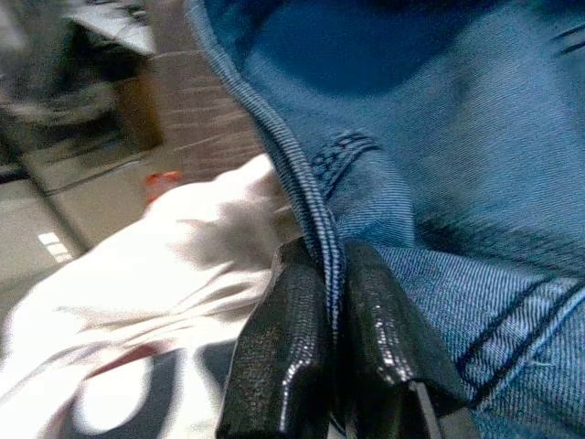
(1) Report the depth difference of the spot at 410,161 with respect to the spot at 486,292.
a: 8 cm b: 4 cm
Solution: b: 4 cm
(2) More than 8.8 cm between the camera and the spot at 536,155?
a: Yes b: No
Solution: a: Yes
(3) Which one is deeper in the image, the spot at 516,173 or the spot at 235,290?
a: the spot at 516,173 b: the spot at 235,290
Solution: b: the spot at 235,290
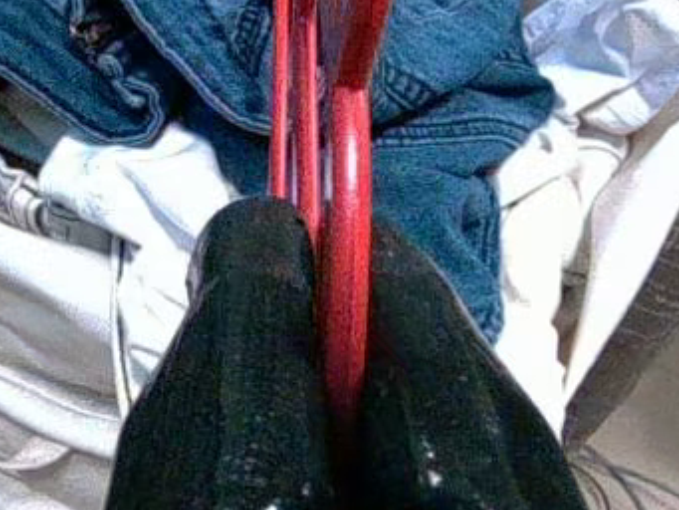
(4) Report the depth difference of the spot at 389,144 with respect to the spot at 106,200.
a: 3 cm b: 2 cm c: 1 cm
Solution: a: 3 cm
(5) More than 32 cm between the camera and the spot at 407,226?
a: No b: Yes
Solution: a: No
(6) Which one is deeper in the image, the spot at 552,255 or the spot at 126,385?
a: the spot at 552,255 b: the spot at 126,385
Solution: a: the spot at 552,255
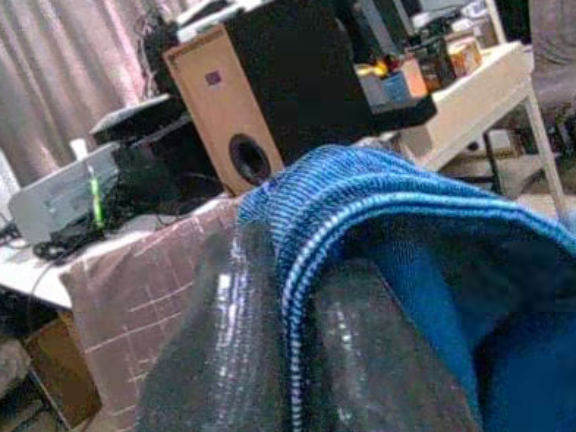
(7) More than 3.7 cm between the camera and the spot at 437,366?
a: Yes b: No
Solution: a: Yes
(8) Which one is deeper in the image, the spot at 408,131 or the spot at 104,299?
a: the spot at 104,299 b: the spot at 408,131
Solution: b: the spot at 408,131
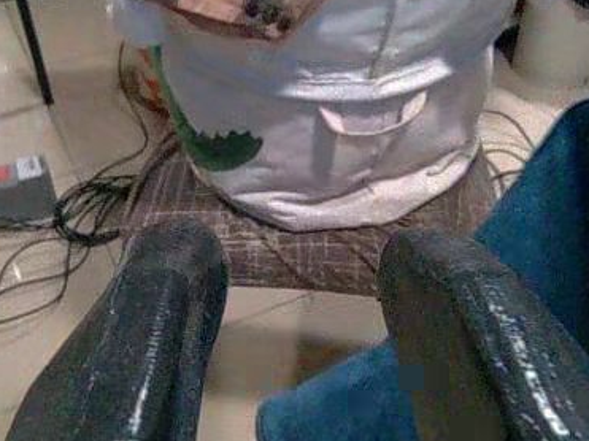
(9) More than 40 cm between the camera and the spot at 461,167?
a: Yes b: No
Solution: a: Yes
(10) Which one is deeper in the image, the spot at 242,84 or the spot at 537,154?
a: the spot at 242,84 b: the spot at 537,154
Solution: a: the spot at 242,84
